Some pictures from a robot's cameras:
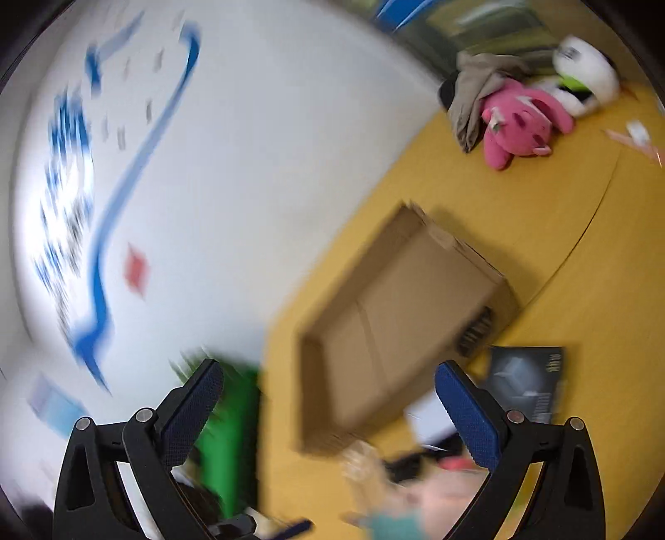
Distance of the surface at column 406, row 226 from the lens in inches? 21.9 inches.
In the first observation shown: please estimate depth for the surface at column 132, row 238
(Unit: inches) 35.1 inches.
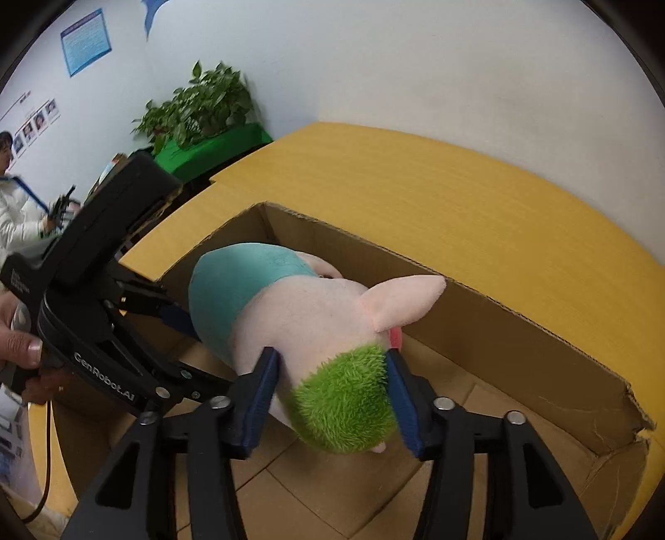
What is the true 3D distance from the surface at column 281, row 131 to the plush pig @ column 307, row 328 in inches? 37.1 inches.
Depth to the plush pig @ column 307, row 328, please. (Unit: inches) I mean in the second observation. 4.5 inches.
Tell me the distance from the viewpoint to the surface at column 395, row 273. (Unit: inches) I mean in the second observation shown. 7.9 inches.
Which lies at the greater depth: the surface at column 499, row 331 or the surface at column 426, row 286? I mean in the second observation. The surface at column 499, row 331.
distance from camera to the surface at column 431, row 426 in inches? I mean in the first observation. 12.2 inches.
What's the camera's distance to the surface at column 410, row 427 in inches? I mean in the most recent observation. 2.9 inches.
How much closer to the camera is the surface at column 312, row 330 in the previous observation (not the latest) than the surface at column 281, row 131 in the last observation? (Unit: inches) 5.7 inches.
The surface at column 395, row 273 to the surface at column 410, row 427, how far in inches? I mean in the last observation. 5.6 inches.
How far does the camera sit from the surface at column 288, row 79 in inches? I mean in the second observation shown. 23.7 inches.
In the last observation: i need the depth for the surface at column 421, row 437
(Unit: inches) 2.5 inches.
